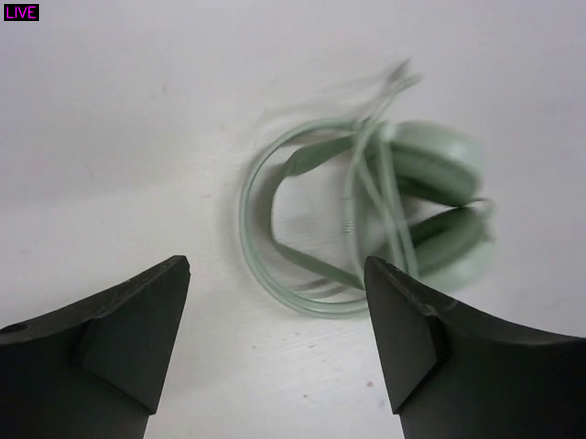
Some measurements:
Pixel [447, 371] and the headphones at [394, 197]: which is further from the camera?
headphones at [394, 197]

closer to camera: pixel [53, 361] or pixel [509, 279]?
pixel [53, 361]

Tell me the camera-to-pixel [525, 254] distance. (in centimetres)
45.0

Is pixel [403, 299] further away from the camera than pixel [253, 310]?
nope

